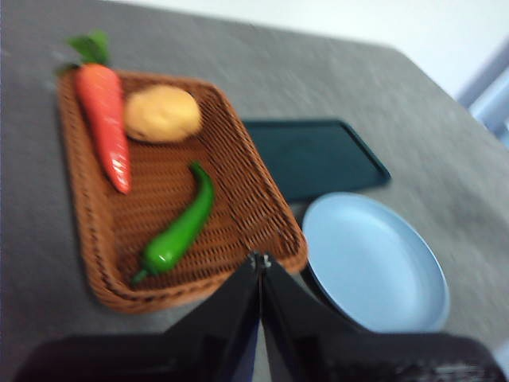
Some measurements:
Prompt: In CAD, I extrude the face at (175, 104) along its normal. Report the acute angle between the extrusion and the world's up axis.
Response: About 21 deg

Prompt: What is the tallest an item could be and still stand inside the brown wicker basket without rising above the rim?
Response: About 0.06 metres

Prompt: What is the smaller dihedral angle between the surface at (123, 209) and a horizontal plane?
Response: About 2 deg

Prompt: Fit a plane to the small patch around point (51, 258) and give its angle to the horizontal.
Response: About 0 deg

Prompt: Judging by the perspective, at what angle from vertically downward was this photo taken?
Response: About 47 deg

